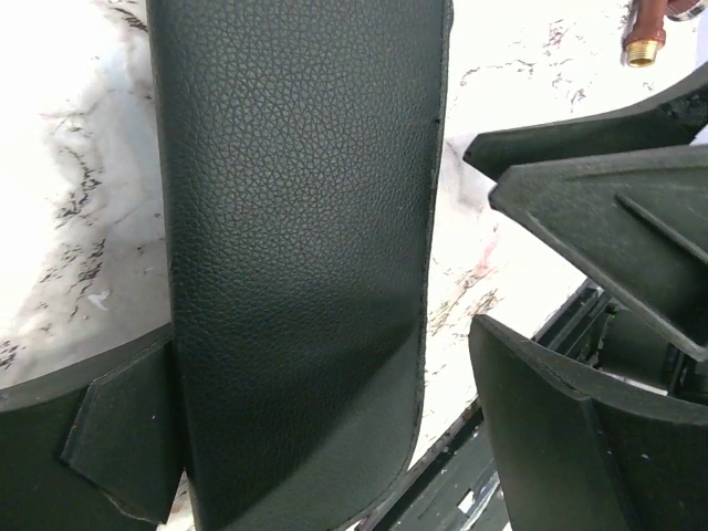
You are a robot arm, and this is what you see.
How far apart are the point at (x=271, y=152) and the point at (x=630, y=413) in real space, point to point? 89 millimetres.
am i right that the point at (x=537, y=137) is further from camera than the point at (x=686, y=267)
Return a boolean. True
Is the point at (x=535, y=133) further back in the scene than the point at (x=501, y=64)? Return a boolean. False
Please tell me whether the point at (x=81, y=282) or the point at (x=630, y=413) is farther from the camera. The point at (x=81, y=282).
